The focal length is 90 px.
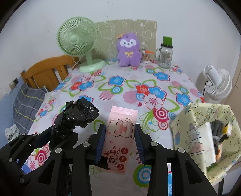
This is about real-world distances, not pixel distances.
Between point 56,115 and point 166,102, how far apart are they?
38.4 centimetres

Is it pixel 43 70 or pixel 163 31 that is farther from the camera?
pixel 43 70

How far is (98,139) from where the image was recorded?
8.6 centimetres

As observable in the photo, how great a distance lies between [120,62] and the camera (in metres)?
0.481

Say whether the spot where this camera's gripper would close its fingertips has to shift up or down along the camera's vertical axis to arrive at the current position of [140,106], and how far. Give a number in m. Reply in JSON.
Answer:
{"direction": "up", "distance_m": 0.026}

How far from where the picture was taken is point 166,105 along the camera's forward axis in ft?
0.890

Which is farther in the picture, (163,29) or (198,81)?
(198,81)

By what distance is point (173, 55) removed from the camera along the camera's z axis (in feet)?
1.690

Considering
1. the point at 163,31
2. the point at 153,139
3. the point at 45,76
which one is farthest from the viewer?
the point at 45,76

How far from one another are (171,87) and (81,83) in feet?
1.312

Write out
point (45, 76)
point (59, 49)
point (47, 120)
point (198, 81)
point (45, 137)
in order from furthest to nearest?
point (45, 76) > point (198, 81) > point (59, 49) > point (47, 120) > point (45, 137)

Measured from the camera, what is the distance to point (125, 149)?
105mm

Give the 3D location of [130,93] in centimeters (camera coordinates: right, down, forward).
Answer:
(3.7, -3.7, 32.6)

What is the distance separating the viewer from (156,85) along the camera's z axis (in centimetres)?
34.9

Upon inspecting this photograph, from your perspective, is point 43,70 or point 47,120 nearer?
point 47,120

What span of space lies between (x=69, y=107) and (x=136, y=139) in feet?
0.329

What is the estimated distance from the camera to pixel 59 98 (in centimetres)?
34.2

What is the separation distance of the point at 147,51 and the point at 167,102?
33.6 cm

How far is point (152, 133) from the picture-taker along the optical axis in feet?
0.700

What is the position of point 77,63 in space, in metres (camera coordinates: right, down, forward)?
(-0.318, -0.305, 0.605)

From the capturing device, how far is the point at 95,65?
49.2 centimetres

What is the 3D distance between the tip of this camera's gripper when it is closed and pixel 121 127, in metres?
0.013

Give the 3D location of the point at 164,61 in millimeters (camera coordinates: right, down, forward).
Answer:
(247, -232, 434)

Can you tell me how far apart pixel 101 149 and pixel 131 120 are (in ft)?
0.181

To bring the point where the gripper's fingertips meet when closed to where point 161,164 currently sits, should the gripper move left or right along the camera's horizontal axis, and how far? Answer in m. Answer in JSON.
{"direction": "right", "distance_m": 0.029}

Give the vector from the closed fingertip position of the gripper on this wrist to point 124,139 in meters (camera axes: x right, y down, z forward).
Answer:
(0.004, 0.008, -0.019)

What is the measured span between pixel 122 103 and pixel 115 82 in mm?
129
